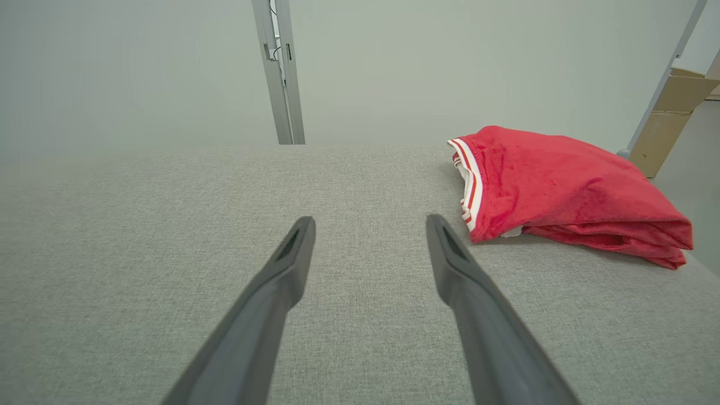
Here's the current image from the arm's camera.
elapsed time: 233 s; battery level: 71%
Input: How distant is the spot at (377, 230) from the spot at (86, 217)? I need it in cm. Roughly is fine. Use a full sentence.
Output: The vector from the spot at (86, 217) to the spot at (377, 230) has a length of 32 centimeters.
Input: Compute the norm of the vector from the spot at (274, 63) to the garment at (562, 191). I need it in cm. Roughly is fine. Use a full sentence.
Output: The Euclidean distance from the spot at (274, 63) to the garment at (562, 191) measures 67 centimeters.
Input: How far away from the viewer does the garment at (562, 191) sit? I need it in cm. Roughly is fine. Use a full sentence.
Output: Seen from the camera, the garment at (562, 191) lies at a depth of 25 centimeters.
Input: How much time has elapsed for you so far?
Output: So far, 233 seconds have elapsed.
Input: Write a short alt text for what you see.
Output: A robot gripper with two open fingers faces a crumpled red cloth with white trim on a grey surface.
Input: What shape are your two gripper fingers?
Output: Long and narrow, with blunt tips
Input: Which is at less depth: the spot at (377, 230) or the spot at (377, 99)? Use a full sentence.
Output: The spot at (377, 230) and the spot at (377, 99) differ in depth, and the closer of them is the spot at (377, 230).
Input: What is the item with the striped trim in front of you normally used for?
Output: It looks like a piece of clothing, which is normally worn on the body.
